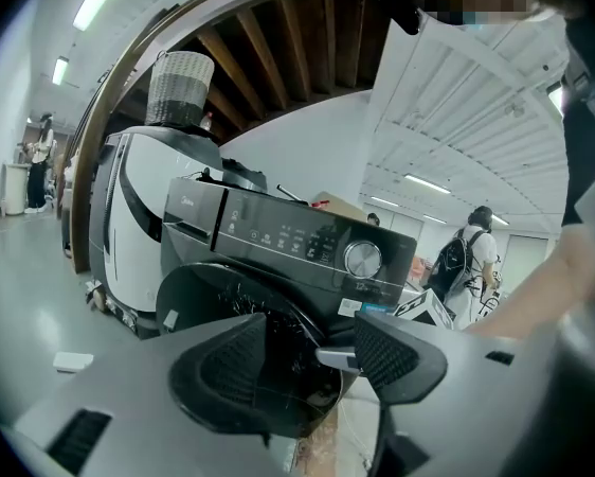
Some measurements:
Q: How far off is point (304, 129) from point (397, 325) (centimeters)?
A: 194.1
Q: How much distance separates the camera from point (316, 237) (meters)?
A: 0.271
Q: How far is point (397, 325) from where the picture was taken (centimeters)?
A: 7.6
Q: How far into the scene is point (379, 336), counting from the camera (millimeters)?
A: 80
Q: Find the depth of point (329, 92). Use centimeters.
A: 137.5
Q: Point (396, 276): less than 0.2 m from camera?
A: no
